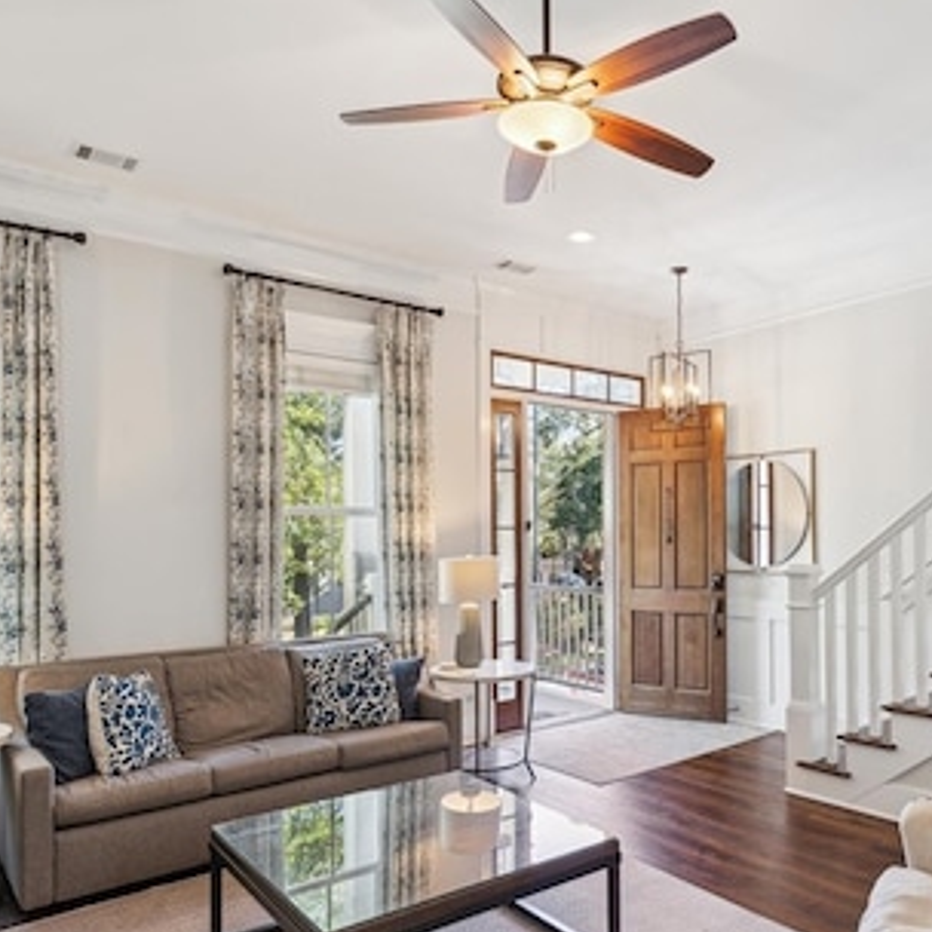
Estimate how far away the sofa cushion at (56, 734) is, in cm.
337.7
